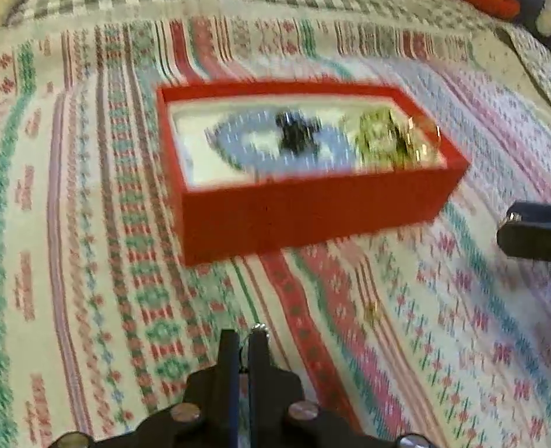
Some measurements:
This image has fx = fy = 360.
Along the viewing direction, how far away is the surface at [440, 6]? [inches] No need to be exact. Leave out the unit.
24
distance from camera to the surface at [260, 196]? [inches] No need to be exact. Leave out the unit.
6
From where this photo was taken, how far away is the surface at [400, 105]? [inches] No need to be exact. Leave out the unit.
10
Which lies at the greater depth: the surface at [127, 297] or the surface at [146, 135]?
surface at [146, 135]
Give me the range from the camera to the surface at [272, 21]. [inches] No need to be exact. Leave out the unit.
14
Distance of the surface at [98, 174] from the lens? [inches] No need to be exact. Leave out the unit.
8
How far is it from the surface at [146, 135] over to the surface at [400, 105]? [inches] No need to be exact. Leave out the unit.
7
